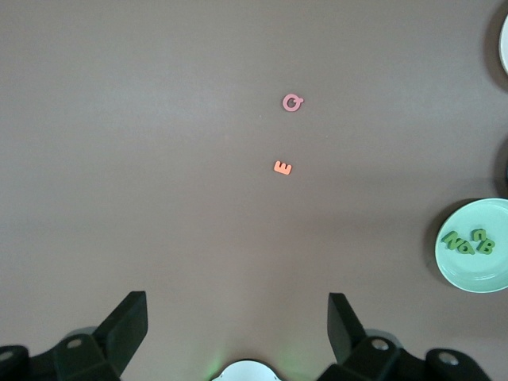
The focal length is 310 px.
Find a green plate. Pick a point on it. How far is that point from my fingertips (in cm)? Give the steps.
Where the fingertips would meet: at (237, 310), depth ≈ 16.4 cm
Green plate: at (484, 273), depth ≈ 63.8 cm
Forward = object depth − fingertip depth = 63.8 − 16.4 = 47.4 cm
Right of the fingertips ≈ 48.7 cm
Down from the fingertips ≈ 10.4 cm
Total distance = √(forward² + right² + down²) = √(47.4² + 48.7² + 10.4²) = 68.8 cm
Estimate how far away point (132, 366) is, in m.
0.74
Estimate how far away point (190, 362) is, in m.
0.73
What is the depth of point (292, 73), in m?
0.59
